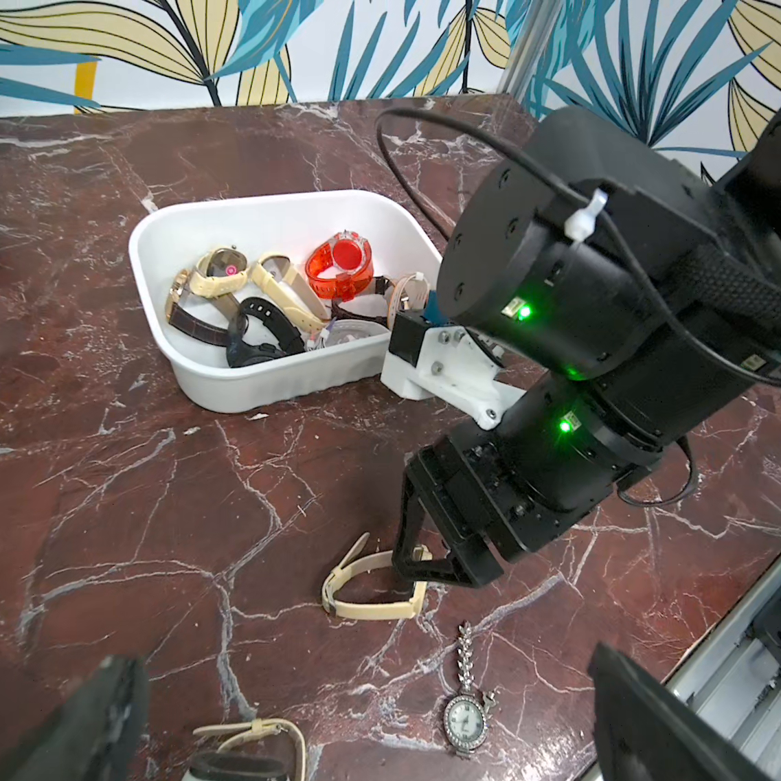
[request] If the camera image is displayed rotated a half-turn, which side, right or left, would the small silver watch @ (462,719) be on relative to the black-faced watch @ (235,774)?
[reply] left
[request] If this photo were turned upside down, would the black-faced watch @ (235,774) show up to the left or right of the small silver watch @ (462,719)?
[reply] right
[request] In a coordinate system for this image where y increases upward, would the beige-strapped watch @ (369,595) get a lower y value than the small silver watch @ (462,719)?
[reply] no
